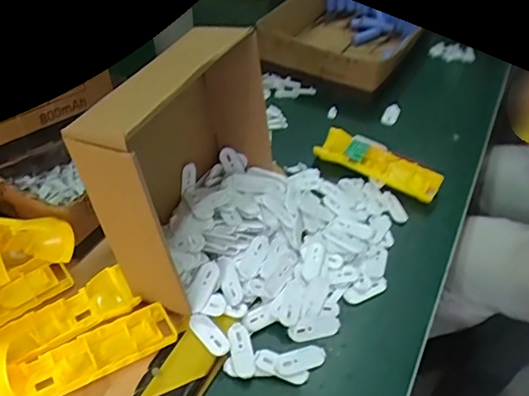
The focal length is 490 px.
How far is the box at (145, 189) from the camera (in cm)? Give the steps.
Edges: (187, 32), (187, 315)
Actual size ≈ 27.1 cm
Size in pixels = 315 − 32 = 283 px
Distance = focal length × actual size ÷ size in pixels = 490 × 27.1 ÷ 283 = 46.9 cm
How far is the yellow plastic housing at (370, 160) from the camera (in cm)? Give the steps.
Edges: (324, 140), (439, 189)
Actual size ≈ 15.6 cm
Size in pixels = √((439 − 324)² + (189 − 140)²) = 125 px
Distance = focal length × actual size ÷ size in pixels = 490 × 15.6 ÷ 125 = 61.2 cm
